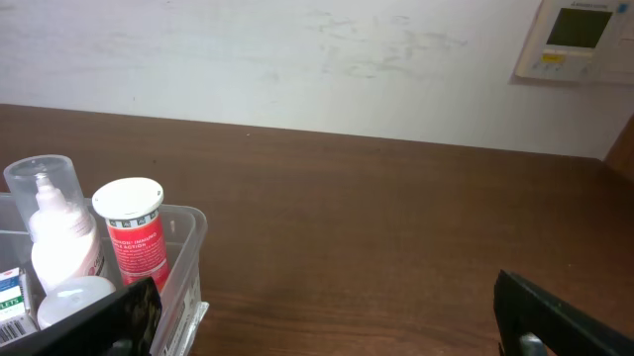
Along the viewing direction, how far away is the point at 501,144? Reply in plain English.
Measured from the camera, the point at 501,144 is 24.9 inches away.

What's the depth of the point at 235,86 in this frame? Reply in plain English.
The range from the camera to the point at 235,86 is 23.4 inches.

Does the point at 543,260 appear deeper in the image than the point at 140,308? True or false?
True.

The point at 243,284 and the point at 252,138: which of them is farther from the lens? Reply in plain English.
In terms of distance to the camera, between the point at 243,284 and the point at 252,138 the larger belongs to the point at 252,138.

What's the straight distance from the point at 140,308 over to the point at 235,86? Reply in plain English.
Going straight from the point at 140,308 to the point at 235,86 covers 22.1 inches.

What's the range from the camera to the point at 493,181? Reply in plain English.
The point at 493,181 has a depth from the camera of 20.3 inches.

